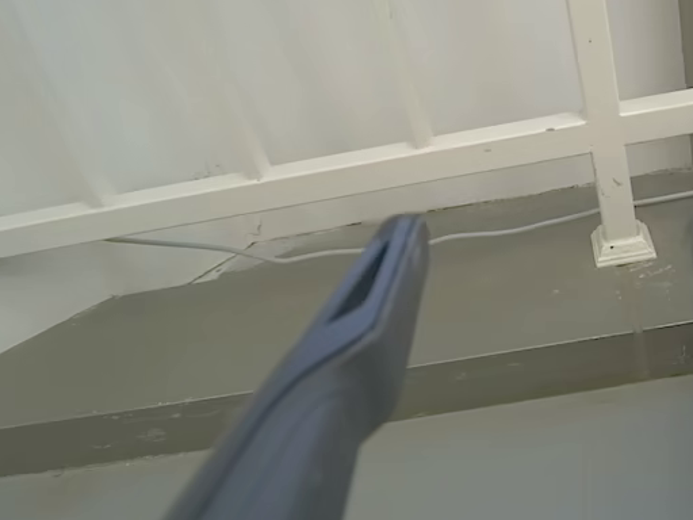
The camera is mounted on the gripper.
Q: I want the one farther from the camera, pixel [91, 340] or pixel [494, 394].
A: Pixel [91, 340]
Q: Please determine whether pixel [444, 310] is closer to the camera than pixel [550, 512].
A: Nope
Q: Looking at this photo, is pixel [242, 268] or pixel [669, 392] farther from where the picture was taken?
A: Pixel [242, 268]
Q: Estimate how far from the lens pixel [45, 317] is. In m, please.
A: Around 1.074 m
